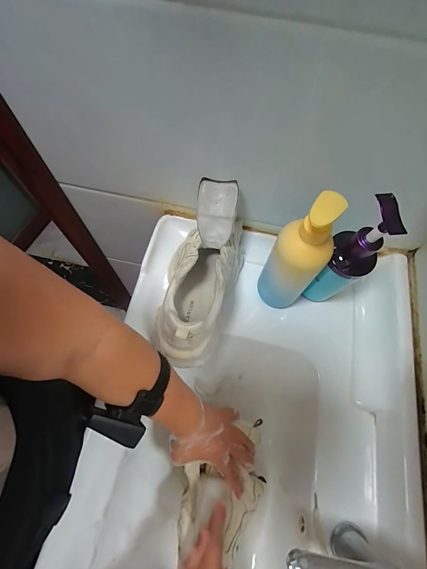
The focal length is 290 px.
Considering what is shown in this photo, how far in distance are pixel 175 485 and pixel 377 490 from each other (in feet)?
1.024

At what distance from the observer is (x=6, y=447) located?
209 mm

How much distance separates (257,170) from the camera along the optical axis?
0.488m

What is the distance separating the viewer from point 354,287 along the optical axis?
0.537 metres

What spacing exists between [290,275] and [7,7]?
1.460 ft

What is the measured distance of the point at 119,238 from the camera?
68.8 centimetres

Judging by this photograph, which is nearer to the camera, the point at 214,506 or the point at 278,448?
the point at 214,506

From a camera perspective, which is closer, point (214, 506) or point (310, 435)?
point (214, 506)

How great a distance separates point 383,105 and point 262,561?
2.314 ft

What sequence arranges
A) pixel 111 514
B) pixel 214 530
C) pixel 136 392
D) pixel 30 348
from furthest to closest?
pixel 111 514 > pixel 214 530 > pixel 136 392 > pixel 30 348

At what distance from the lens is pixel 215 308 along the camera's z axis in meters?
0.406

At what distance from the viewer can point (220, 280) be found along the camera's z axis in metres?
0.405

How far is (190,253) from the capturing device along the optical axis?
44.1 cm

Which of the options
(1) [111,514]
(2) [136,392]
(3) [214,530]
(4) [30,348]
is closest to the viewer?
(4) [30,348]

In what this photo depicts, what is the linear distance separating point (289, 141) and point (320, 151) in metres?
0.056

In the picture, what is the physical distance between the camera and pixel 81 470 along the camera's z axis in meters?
0.375

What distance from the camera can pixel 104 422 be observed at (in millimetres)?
331

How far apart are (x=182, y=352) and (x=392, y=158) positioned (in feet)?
1.473

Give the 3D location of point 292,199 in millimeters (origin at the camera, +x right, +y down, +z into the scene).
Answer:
(146, -157, 526)

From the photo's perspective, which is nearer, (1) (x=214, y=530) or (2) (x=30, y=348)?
(2) (x=30, y=348)

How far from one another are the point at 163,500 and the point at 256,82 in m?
0.624

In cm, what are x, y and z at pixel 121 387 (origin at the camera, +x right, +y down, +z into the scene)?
(-9.8, 11.0, 30.4)

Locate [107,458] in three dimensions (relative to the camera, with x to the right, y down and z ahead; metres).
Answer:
(-0.151, 0.247, 0.405)
